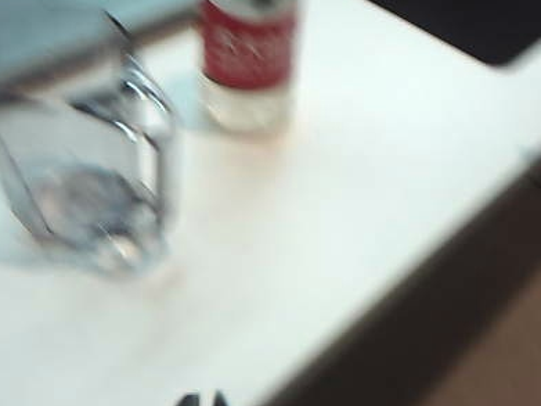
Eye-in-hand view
Measured in 3D, the distance from pixel (404, 21) to pixel (520, 122) is 14 cm.
The z-distance from the camera to pixel (335, 114) is 43 cm.
Pixel (411, 3) appears at a camera distance of 53 cm.
The nearer to the camera, of pixel (136, 114) and pixel (520, 122), is pixel (136, 114).
Pixel (67, 232) lies at a distance from pixel (411, 3) of about 36 cm.
The camera sees pixel (327, 150) at a depth of 40 cm.
Between pixel (67, 232) and pixel (404, 21), the lens is nearest to pixel (67, 232).
